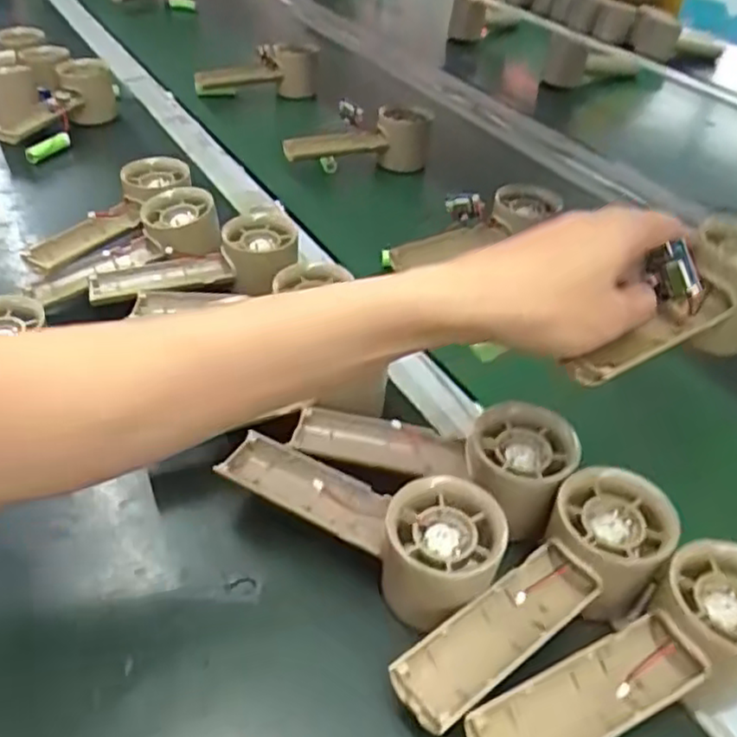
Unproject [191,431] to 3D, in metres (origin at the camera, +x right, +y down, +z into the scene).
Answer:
(-0.077, 0.027, 0.297)

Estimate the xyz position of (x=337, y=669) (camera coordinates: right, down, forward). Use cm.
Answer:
(-1.5, 14.3, 32.5)

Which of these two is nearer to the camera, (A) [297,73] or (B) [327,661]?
(B) [327,661]

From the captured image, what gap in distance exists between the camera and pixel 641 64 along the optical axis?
103.2cm

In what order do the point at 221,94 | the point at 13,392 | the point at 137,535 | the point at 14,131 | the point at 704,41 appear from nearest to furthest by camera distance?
the point at 13,392, the point at 137,535, the point at 14,131, the point at 221,94, the point at 704,41

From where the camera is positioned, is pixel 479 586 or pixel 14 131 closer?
pixel 479 586

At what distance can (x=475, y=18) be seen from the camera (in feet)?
3.79

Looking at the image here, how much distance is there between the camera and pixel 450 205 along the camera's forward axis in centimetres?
60.4

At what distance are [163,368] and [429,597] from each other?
6.26 inches

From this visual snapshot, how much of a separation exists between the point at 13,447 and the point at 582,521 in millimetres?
262

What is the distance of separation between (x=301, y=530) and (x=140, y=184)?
0.37 metres

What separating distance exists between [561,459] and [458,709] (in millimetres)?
144

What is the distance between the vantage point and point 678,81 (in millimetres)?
1085

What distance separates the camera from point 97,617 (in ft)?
1.14

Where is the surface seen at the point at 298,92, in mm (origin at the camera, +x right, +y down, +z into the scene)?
(-97, -379, 946)

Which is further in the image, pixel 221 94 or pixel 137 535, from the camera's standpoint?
pixel 221 94

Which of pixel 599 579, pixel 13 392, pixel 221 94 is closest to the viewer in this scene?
pixel 13 392

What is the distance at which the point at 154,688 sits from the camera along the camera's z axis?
320 mm

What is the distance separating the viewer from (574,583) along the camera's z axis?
33.2 centimetres

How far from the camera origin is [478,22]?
3.814 feet

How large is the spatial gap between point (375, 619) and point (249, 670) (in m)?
0.07

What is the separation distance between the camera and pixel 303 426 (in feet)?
1.34

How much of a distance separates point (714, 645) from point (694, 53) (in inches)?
45.10
